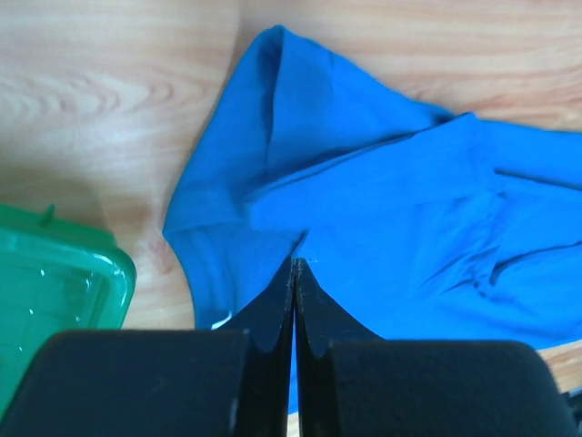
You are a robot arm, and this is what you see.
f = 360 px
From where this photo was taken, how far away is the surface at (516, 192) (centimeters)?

30.0

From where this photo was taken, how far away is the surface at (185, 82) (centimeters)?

20.2

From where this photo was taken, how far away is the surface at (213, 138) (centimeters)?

21.1

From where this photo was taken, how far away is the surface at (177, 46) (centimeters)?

19.5

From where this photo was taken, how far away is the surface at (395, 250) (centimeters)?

28.2

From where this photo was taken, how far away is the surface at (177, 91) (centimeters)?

20.2

